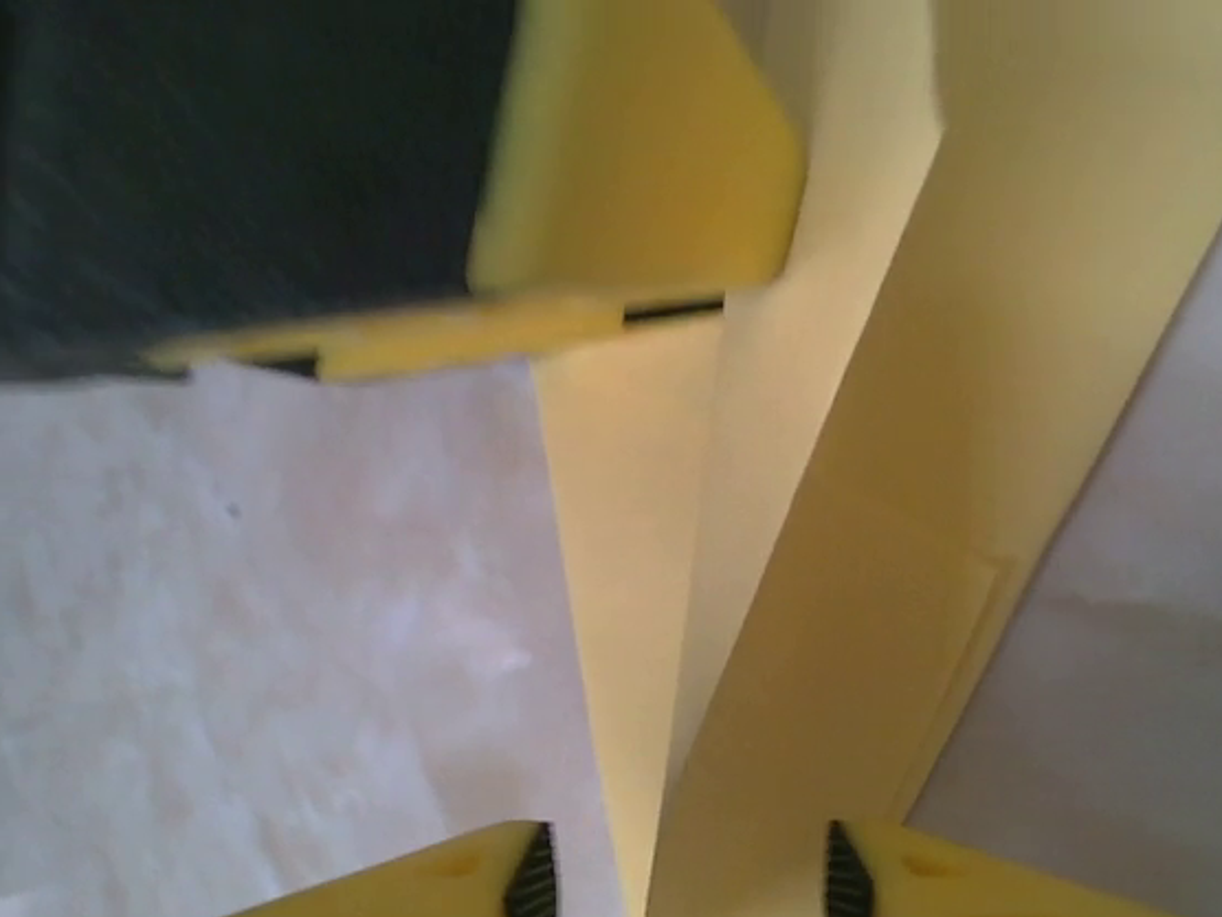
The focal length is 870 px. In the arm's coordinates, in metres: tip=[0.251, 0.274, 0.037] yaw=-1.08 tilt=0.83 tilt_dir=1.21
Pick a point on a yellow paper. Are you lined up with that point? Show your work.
Yellow paper: pixel (1111, 122)
Going straight down, the gripper lands at: (796, 829)
Error right in the image ≈ 0.043 m
Error up in the image ≈ 0.083 m
Image right, in the arm's axes = (cos(yaw), sin(yaw)) = (cos(-1.08), sin(-1.08)) = (0.471, -0.882)
Image up, in the arm's axes = (-sin(yaw), cos(yaw)) = (0.882, 0.471)
Move = error right * image right + error up * image up = 0.043 * (0.471, -0.882) + 0.083 * (0.882, 0.471) = (0.093, 0.001) m
Target = tip + move = (0.251, 0.274) + (0.093, 0.001) = (0.344, 0.275) m
Length of the move = sqrt(0.093^2 + 0.001^2) = 0.093 m
Lined up (within 0.02 m)? 0.093 >= 0.02, so no
